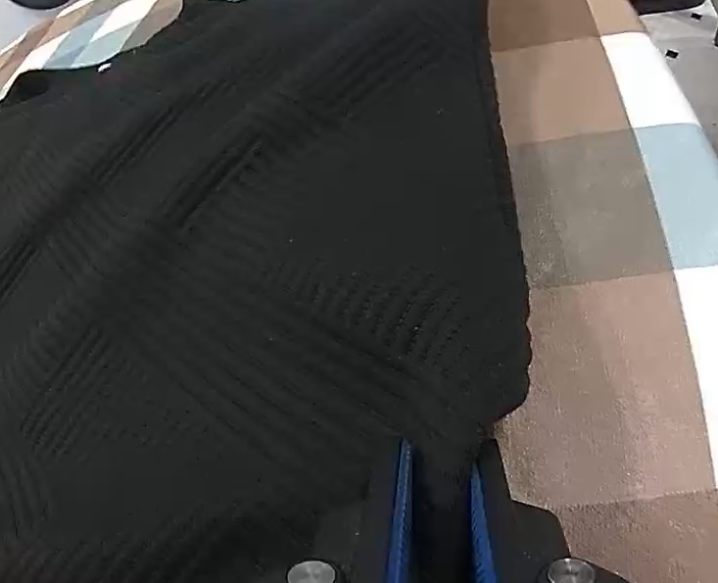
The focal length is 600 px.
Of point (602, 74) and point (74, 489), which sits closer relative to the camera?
point (74, 489)

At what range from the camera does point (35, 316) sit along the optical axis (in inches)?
8.19

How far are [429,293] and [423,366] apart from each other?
21mm

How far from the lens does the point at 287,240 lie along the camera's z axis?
181mm

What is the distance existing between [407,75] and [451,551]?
166 mm

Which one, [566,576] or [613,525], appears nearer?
[566,576]

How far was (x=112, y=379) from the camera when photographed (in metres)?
0.174

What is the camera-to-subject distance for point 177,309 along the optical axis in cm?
18.1

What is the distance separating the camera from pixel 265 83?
238mm

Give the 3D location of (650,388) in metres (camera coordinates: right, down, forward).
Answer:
(0.071, 0.024, 0.133)

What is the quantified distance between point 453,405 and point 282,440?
43mm

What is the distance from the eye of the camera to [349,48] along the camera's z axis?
0.719 feet

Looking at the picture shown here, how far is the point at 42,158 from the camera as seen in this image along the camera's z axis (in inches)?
11.61

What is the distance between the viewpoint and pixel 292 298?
16.5 cm

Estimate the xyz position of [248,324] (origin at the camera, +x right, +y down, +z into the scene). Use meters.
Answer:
(-0.031, 0.009, 0.167)

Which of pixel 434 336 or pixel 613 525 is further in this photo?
pixel 434 336

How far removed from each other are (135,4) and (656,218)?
50.1cm

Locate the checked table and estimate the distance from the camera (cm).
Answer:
(649,324), 14.3 cm
